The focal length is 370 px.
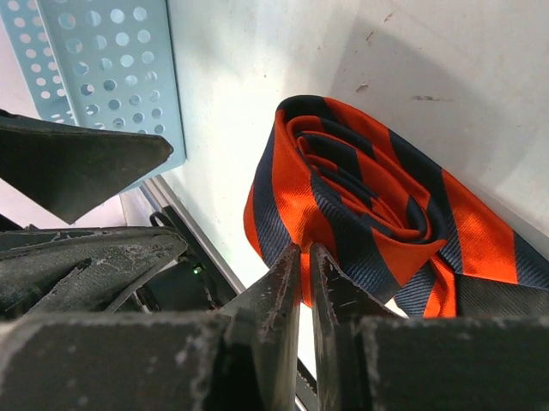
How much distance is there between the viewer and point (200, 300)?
1.296 feet

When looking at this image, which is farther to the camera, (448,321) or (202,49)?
(202,49)

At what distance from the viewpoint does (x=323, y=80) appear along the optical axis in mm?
177

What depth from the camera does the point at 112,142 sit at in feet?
0.682

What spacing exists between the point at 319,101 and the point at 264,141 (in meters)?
0.085

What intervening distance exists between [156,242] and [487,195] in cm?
13.0

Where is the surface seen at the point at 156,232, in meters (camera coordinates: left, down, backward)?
(0.047, 0.011, -0.153)

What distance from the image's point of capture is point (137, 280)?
161 millimetres

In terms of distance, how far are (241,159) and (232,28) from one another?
8.8cm

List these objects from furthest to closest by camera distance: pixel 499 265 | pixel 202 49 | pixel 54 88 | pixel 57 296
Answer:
1. pixel 54 88
2. pixel 202 49
3. pixel 57 296
4. pixel 499 265

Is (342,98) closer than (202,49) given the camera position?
Yes

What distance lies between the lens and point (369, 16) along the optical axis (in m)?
0.143

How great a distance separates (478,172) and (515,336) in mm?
115

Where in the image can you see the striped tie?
(368, 205)

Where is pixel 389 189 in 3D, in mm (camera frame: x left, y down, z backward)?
(-44, -6, -138)

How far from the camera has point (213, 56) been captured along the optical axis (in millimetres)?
252

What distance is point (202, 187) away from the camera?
35.6 centimetres

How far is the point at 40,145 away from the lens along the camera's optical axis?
0.654ft
